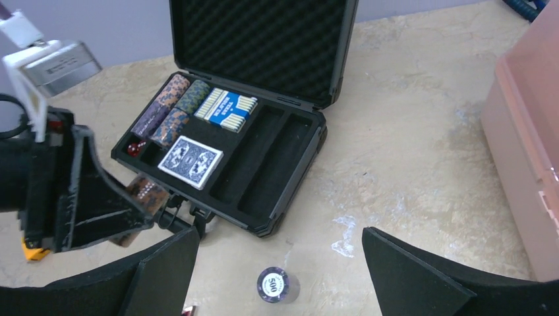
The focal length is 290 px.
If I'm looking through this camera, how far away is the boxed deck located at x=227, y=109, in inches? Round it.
approximately 19 inches
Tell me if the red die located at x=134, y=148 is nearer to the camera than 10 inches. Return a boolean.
false
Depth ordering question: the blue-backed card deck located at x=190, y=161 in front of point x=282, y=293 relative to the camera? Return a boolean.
false
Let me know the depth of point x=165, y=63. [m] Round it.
approximately 0.67 meters
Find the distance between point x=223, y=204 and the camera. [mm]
approximately 412 millimeters
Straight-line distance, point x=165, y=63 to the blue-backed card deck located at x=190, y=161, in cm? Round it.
approximately 35 centimeters
